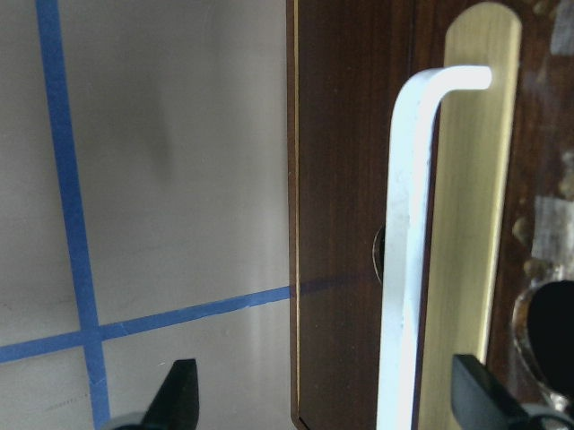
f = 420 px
What depth would a depth sensor at the camera report for the spot at column 336, row 216? Tell me briefly.
=> Roughly 240 mm from the viewpoint.
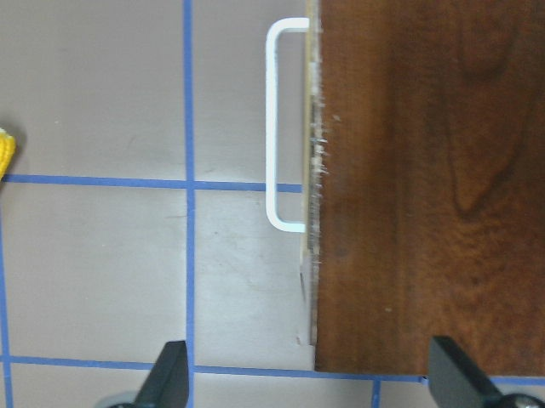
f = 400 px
What depth would a depth sensor at the camera report for the spot at column 157, row 75? Tell me briefly.
=> Roughly 459 mm from the viewpoint.
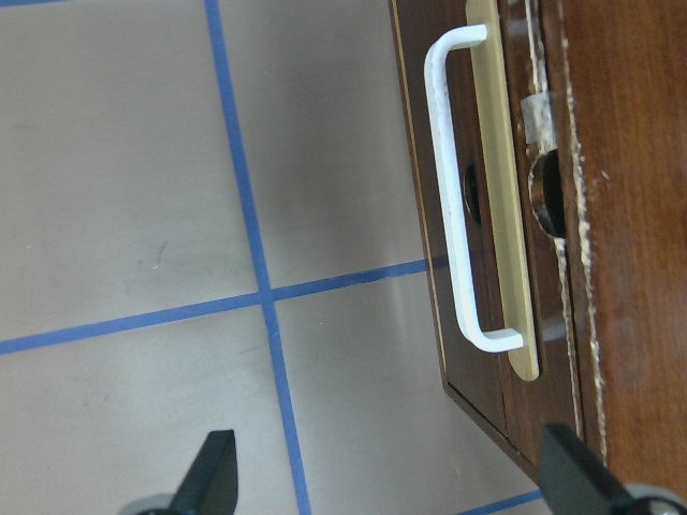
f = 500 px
What depth would a depth sensor at the camera report for the spot at column 132, row 238? Tell me briefly.
=> Roughly 377 mm from the viewpoint.
